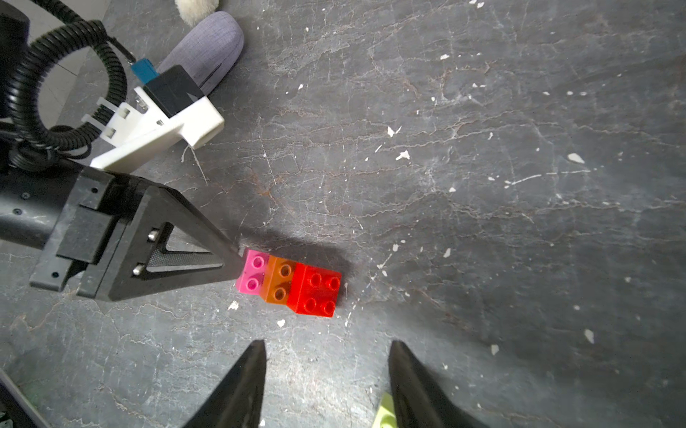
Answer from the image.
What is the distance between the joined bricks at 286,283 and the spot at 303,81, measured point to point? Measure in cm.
19.5
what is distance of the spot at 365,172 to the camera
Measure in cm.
20.9
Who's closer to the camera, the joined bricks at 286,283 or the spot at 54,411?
joined bricks at 286,283
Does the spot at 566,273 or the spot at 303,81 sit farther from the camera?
spot at 303,81
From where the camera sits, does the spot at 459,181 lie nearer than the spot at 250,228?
Yes.
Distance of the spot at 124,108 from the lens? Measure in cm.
16.3
